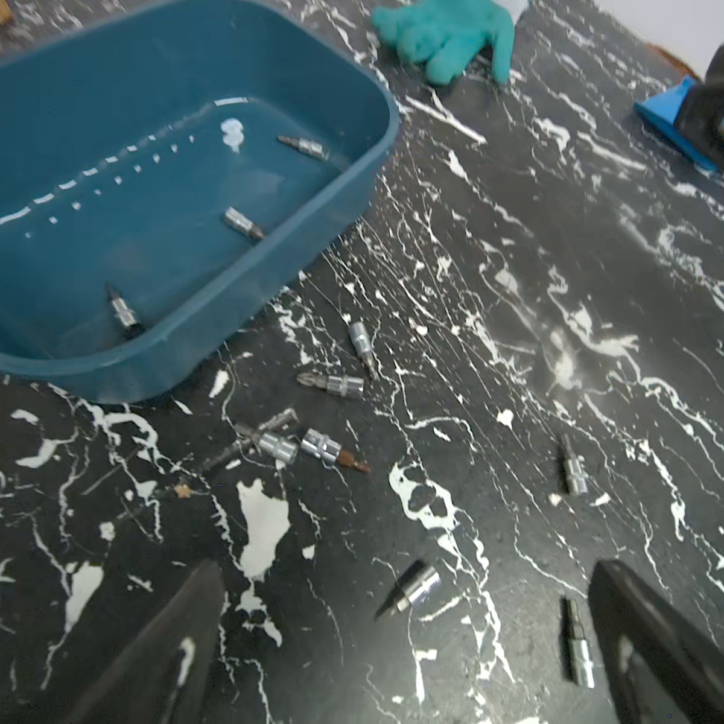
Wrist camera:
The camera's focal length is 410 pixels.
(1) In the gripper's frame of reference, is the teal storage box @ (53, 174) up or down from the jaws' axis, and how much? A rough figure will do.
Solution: Move 0.07 m up.
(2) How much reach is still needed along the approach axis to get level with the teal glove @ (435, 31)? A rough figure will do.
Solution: Close to 0.40 m.
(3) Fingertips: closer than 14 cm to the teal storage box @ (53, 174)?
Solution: no
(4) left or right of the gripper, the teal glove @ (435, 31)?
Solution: Right, judging by the image.
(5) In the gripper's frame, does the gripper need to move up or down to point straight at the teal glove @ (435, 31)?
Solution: Shift up.
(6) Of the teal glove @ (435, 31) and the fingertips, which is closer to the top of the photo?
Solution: The teal glove @ (435, 31) is closer to the top edge than the fingertips.
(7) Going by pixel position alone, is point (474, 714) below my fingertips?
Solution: Yes.
